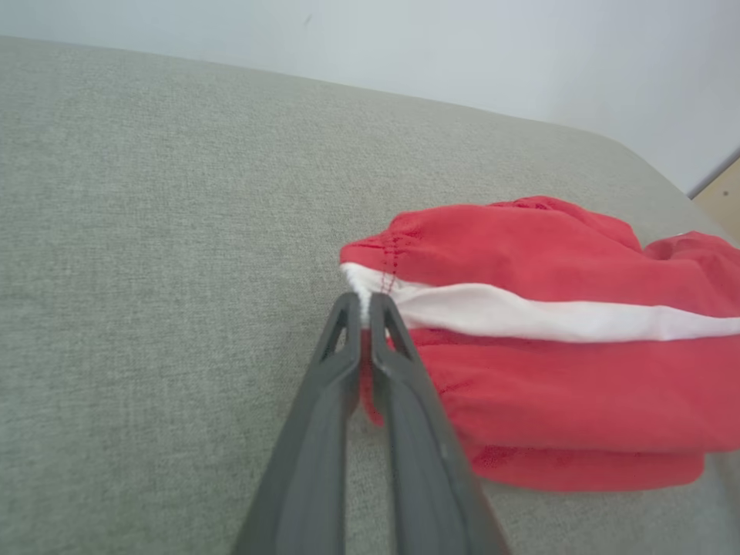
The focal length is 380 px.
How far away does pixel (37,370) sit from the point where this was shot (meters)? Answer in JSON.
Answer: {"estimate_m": 0.111}
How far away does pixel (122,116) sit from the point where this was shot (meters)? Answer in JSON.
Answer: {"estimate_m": 0.203}
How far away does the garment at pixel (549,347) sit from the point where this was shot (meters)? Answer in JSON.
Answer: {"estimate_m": 0.149}
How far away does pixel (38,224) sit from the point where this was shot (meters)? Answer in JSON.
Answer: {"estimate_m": 0.141}
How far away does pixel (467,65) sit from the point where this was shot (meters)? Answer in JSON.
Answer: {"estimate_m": 0.590}
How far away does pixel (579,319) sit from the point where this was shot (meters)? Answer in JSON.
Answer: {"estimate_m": 0.148}
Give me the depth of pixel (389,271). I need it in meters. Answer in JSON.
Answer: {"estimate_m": 0.121}
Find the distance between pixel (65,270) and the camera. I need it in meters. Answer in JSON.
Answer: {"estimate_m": 0.134}
